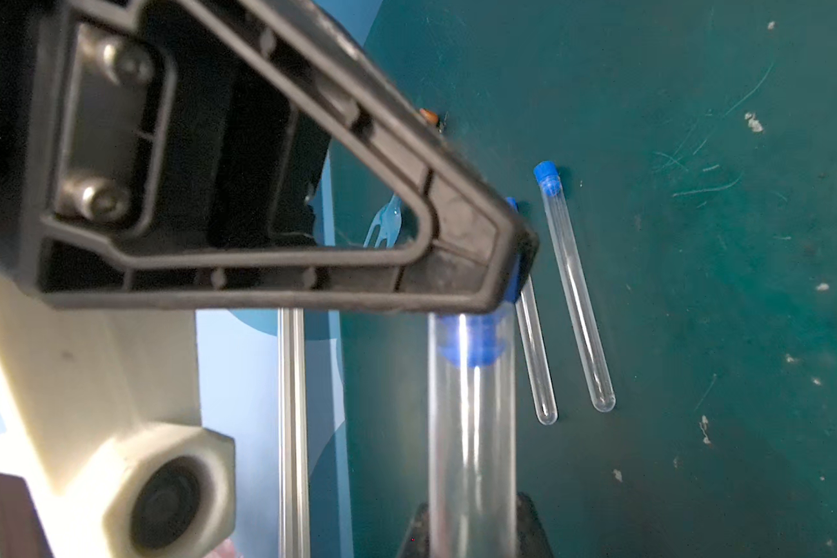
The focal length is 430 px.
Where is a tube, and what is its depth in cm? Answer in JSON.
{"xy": [547, 174], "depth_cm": 29.8}
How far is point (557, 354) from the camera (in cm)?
28.9
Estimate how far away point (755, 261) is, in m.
0.198
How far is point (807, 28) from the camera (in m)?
0.190
